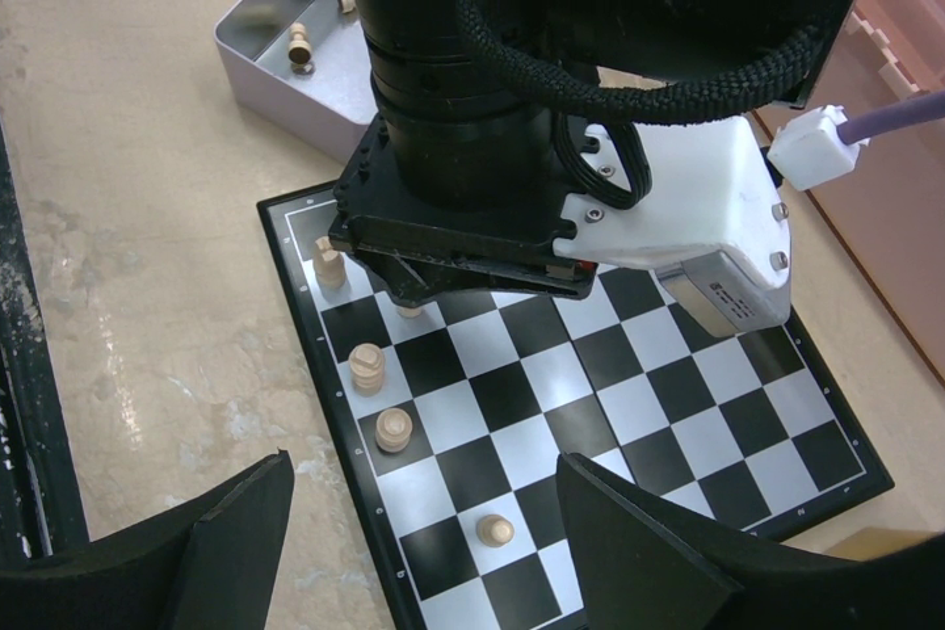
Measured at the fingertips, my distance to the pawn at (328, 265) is 176 millimetres.
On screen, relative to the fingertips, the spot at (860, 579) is lower.
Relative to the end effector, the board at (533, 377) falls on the right.
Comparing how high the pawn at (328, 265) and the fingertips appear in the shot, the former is higher.
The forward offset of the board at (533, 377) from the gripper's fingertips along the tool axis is 129 millimetres.
